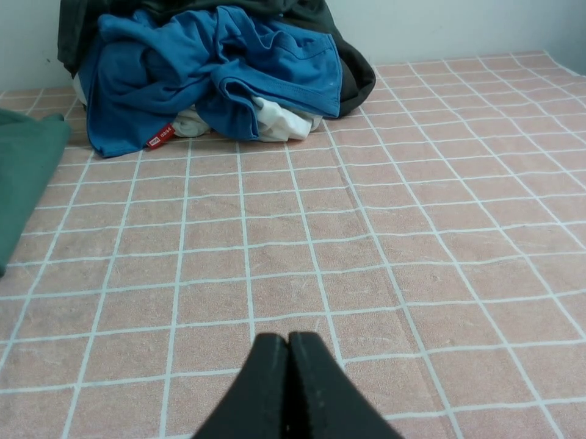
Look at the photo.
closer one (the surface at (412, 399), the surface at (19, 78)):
the surface at (412, 399)
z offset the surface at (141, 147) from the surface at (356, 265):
5.9 in
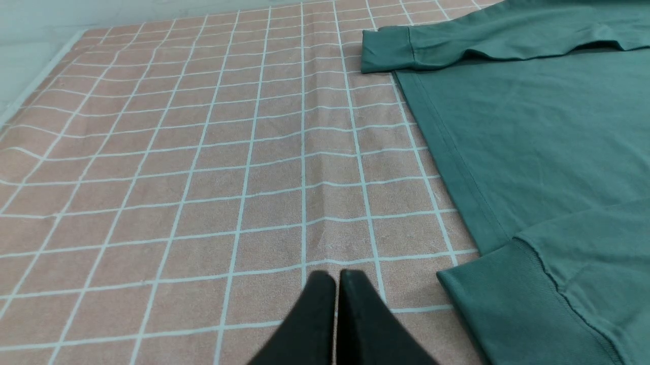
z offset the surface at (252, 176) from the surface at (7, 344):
4.1 in
